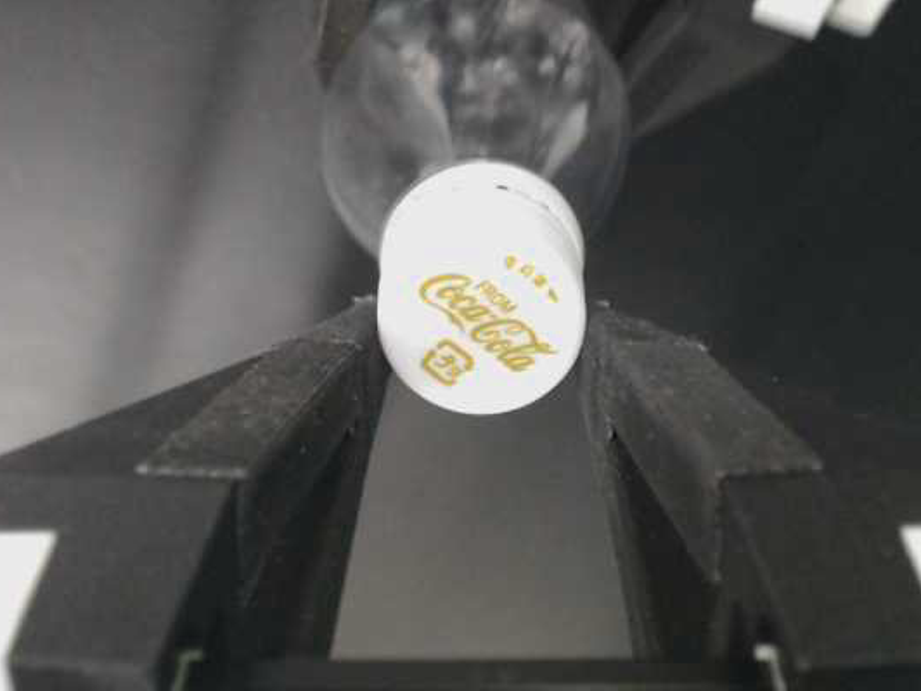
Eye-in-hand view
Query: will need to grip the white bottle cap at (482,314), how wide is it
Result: 3.2cm.
